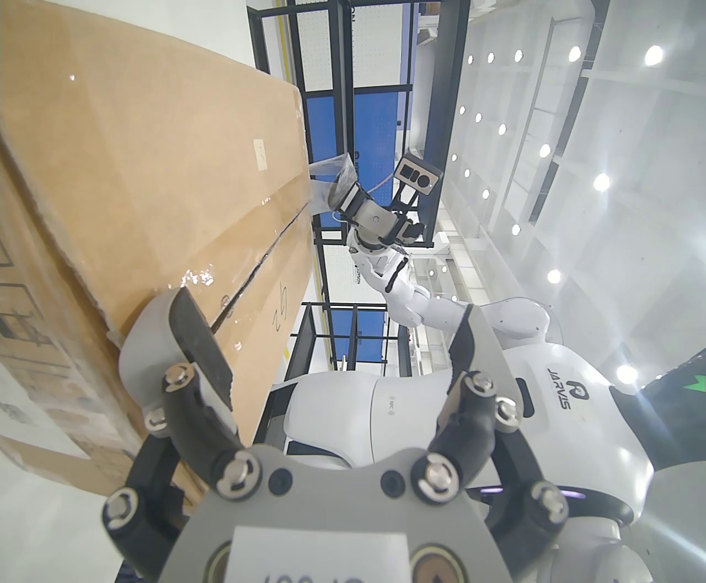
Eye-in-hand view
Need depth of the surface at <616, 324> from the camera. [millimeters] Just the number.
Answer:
3216
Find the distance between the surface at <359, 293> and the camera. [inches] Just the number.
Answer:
146.1
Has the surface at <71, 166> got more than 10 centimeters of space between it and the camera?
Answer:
No
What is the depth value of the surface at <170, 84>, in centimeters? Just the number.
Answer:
9.8
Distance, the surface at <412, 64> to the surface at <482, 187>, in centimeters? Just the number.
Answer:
372.1
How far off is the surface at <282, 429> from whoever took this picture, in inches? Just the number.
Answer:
22.5
